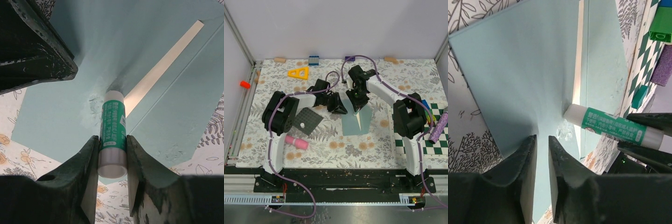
Right now, the glue stick located at (613,126) is 5.8 cm from the gripper tips.
